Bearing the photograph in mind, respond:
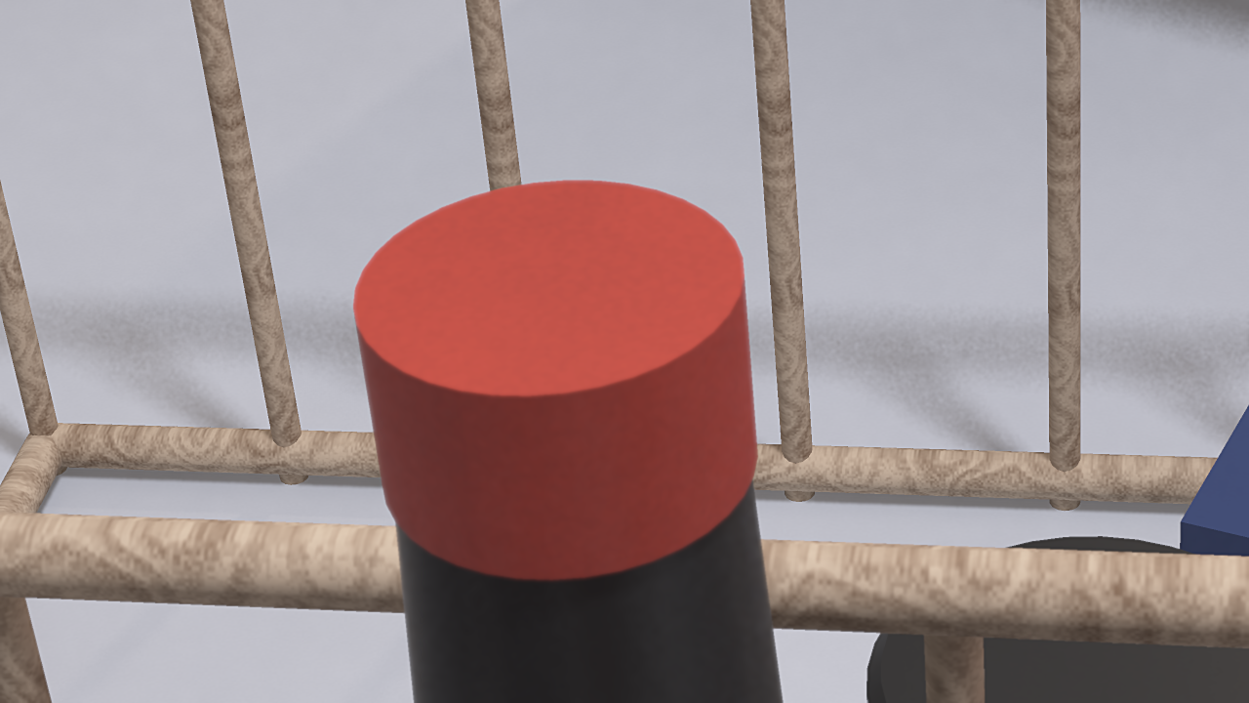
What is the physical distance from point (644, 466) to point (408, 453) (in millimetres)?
18

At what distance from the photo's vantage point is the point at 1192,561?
0.294 meters

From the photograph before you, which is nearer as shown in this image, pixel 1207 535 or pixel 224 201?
pixel 1207 535

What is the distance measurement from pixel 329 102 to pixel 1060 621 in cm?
46.1

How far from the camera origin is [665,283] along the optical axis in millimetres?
228

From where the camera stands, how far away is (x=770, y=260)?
55.5 cm

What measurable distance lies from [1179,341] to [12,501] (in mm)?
238

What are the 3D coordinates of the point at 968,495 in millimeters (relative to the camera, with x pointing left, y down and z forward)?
(-66, 28, 576)

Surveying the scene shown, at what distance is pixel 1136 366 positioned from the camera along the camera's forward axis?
0.612 m

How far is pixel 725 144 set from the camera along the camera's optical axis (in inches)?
27.55

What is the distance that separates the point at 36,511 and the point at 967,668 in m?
0.330

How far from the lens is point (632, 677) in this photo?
0.233 m

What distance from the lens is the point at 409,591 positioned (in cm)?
23.9

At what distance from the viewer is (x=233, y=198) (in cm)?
56.6

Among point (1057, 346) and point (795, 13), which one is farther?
point (795, 13)

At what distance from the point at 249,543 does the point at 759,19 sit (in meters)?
0.237

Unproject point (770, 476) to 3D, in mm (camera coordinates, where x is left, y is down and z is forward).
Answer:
(-28, 24, 580)

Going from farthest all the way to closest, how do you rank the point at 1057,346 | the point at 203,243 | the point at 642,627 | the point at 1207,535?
1. the point at 203,243
2. the point at 1057,346
3. the point at 1207,535
4. the point at 642,627

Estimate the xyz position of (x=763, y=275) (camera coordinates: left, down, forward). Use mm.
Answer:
(-30, -16, 652)

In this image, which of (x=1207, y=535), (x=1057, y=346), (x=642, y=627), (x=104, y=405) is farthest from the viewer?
(x=104, y=405)

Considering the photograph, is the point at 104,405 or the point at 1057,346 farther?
the point at 104,405

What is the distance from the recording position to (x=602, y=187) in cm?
24.0
